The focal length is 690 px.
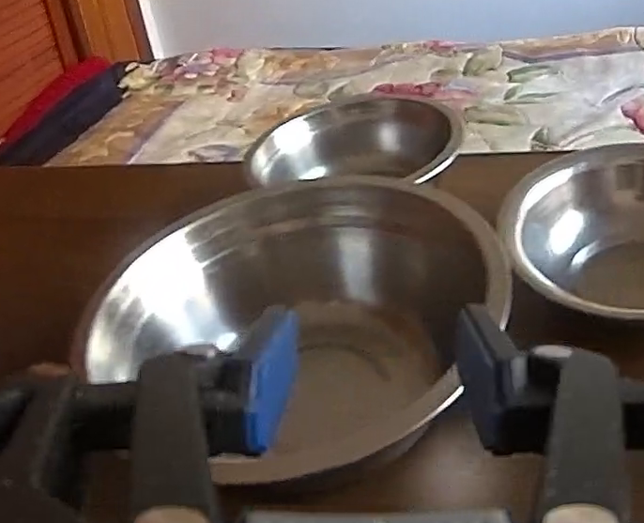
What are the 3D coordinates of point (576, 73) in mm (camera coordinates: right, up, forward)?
(445, 322, 1132)

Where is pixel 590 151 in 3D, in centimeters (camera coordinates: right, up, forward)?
(13.7, 5.4, 33.5)

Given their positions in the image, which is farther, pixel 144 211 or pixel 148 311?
pixel 144 211

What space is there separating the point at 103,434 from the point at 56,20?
4.736 feet

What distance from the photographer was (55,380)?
0.090 m

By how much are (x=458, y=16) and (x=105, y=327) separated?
193.9 cm

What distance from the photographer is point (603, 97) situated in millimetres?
1051

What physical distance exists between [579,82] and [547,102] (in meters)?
0.097

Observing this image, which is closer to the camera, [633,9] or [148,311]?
[148,311]

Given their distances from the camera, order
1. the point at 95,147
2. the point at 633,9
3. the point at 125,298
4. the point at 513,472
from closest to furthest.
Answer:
the point at 513,472 < the point at 125,298 < the point at 95,147 < the point at 633,9

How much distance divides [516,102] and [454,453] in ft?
3.129

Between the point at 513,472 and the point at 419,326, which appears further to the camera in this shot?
the point at 419,326

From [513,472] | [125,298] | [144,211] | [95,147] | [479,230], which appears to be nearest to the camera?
[513,472]

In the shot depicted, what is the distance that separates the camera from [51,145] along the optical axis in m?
1.216

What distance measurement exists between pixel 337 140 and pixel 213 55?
3.826 feet

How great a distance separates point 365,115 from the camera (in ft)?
1.412

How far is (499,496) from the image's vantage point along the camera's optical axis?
0.236m

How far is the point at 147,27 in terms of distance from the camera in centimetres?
237.7

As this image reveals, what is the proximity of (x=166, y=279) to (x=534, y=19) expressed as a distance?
74.26 inches

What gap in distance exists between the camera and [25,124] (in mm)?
1250

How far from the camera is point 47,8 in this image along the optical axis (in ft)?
4.283

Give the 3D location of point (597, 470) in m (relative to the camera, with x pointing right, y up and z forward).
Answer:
(0.028, -0.022, 0.066)

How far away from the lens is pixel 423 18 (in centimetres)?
204.2
